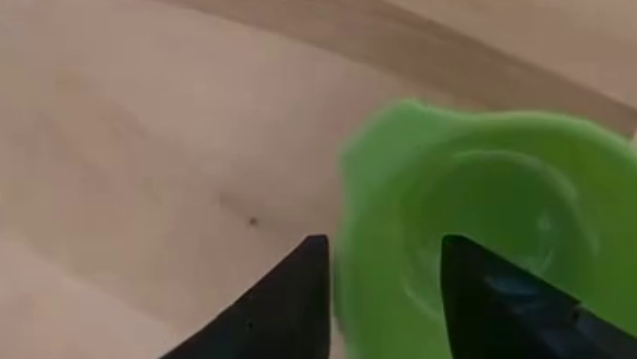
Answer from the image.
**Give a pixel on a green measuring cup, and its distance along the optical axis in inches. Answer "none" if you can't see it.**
(528, 252), 5.1 in

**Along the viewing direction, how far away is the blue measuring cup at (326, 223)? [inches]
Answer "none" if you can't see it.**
none

